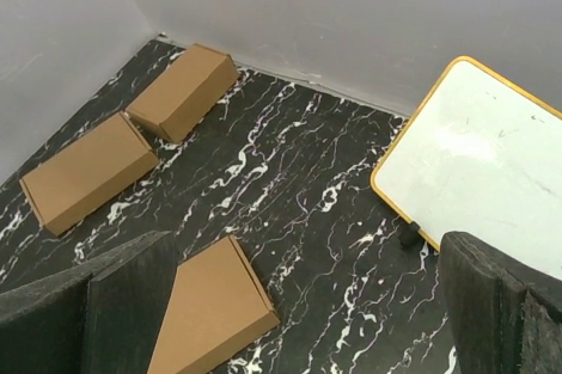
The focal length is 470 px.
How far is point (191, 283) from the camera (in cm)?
61.4
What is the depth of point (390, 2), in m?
0.625
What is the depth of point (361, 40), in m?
0.707
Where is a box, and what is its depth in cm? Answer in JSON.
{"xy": [103, 161], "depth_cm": 77.2}
